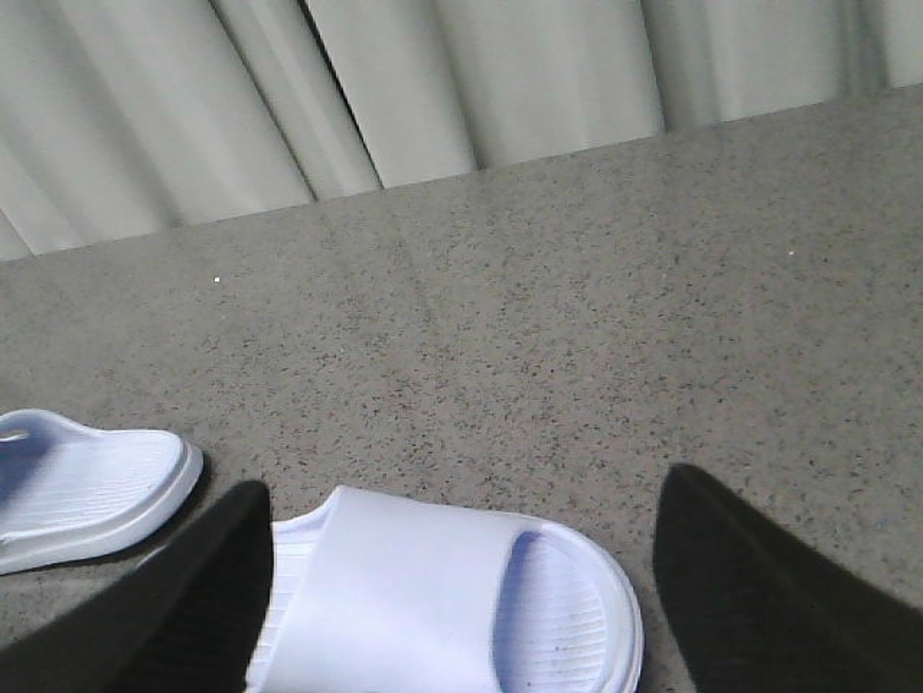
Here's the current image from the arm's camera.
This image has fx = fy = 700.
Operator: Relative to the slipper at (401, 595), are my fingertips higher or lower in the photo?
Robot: Higher.
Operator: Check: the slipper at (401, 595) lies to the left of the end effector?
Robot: Yes.
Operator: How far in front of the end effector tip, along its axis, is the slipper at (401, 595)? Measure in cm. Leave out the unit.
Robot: 11.0
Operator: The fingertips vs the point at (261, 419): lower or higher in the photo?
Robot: Lower.
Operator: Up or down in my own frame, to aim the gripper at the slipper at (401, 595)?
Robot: down
